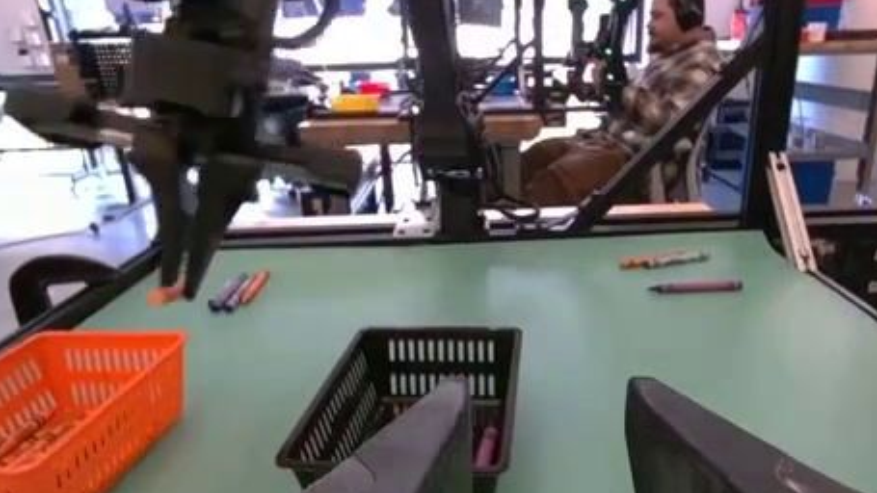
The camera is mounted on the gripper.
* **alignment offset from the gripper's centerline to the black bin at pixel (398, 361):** Left by 3.1 in, down by 5.5 in
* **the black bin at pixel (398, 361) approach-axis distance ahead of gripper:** 12.1 in
